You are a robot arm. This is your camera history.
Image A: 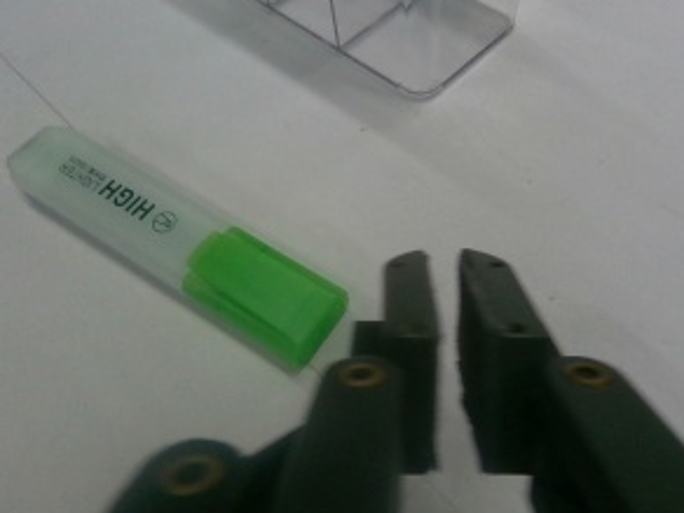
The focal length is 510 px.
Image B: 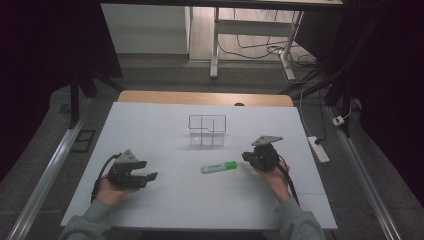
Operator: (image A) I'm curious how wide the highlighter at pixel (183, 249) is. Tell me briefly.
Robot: Just about 26 mm.
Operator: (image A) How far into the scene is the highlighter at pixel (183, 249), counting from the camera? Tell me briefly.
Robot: Maybe 142 mm.
